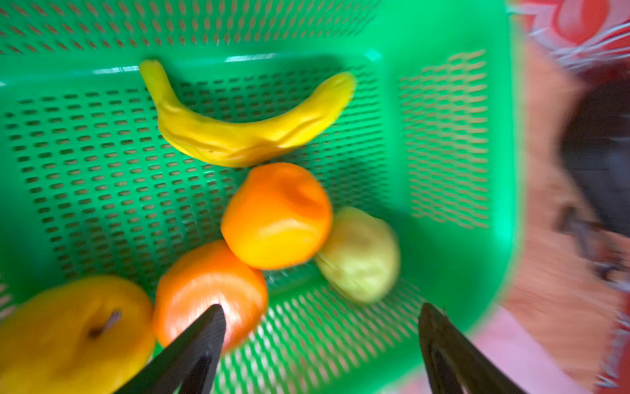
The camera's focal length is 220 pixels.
- How far does the yellow banana near (238, 133) sit to either side of the jaws?
- 55 mm left
- Across and up/down, how far is the green basket near (504, 171) from where the TCP is pointing?
- 138 mm right, then 26 mm up
- Determine the axial distance between the fingertips and the yellow fruit near (71, 334).
- 16 mm
- how far in front of the tool tip is the yellow banana near (238, 133), along the approach
- 95 mm
- The yellow banana near (238, 133): how far above or below the gripper axis, as the wrist camera sees it?
- 51 mm up
- I'd like to know the vertical offset, gripper frame, from my fingers' line to the yellow fruit near (71, 334).
- 34 mm down
- Quick check: fingertips to the green basket near (504, 171), along the approach axis, how far?
- 89 mm
